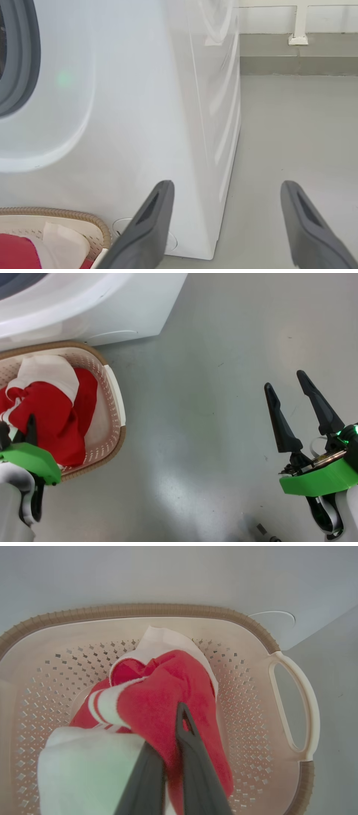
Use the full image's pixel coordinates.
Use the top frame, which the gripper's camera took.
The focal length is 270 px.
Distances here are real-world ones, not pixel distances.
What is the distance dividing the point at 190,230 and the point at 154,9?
281 millimetres

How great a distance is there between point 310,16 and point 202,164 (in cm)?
91.3

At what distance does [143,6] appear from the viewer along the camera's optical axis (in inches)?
8.18

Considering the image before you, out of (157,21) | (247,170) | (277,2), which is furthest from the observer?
(277,2)

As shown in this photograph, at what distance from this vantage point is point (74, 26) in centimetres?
25.5

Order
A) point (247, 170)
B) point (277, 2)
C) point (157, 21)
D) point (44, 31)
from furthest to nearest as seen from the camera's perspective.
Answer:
point (277, 2) → point (247, 170) → point (44, 31) → point (157, 21)

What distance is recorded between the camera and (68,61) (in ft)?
0.917

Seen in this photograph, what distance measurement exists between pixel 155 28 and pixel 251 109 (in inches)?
24.31

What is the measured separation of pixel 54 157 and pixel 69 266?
0.523ft

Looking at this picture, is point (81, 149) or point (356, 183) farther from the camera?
point (356, 183)

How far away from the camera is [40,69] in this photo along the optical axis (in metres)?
0.298

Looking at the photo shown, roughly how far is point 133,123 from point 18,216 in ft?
0.998

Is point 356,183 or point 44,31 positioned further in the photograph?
point 356,183

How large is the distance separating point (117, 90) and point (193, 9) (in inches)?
4.08

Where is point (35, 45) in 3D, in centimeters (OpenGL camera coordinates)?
(-13.1, 8.0, -28.3)

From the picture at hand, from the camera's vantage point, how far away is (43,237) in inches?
18.02

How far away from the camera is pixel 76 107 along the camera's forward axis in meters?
0.308

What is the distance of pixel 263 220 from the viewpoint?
1.530 feet

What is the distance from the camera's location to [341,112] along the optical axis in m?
0.694

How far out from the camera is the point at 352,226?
410 mm

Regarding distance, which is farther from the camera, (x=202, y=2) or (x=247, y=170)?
(x=247, y=170)

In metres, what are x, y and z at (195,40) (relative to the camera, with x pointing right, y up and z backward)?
(0.017, 0.090, -0.279)

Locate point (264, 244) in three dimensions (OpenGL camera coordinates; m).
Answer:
(0.142, -0.185, -0.426)
